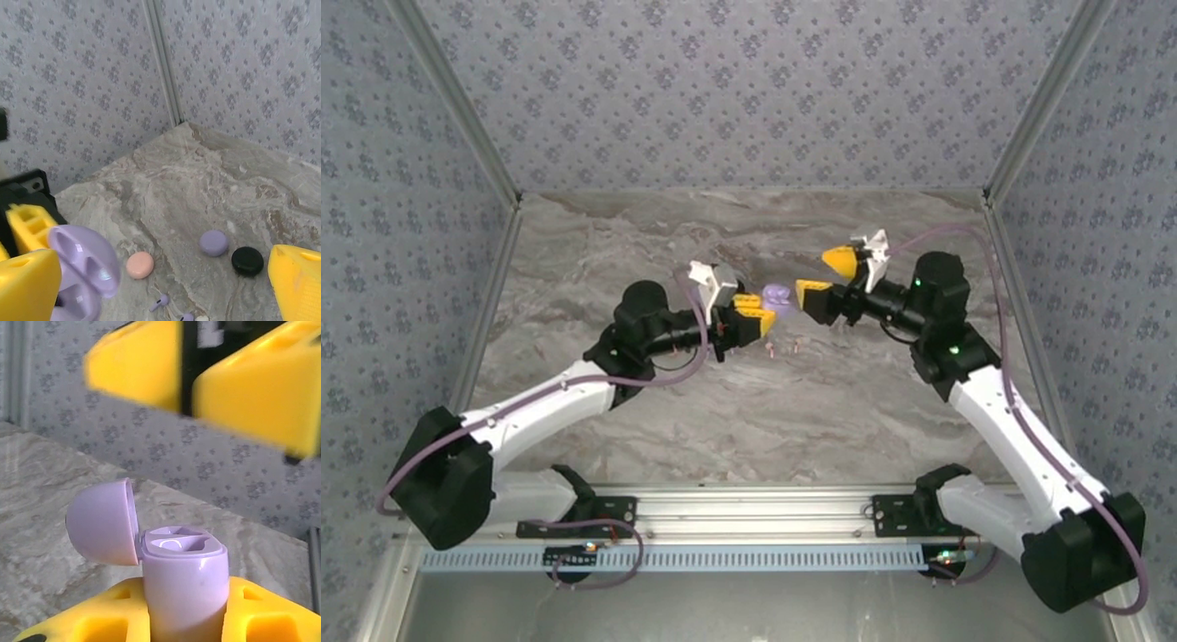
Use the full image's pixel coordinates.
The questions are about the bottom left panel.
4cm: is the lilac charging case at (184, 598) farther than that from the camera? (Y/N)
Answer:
Y
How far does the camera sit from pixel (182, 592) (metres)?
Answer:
0.070m
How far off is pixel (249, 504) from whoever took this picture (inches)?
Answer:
28.5in
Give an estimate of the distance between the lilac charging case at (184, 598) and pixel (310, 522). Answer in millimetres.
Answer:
699mm
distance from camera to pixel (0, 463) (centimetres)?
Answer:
62.3cm
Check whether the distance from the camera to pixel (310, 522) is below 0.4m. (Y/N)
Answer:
N
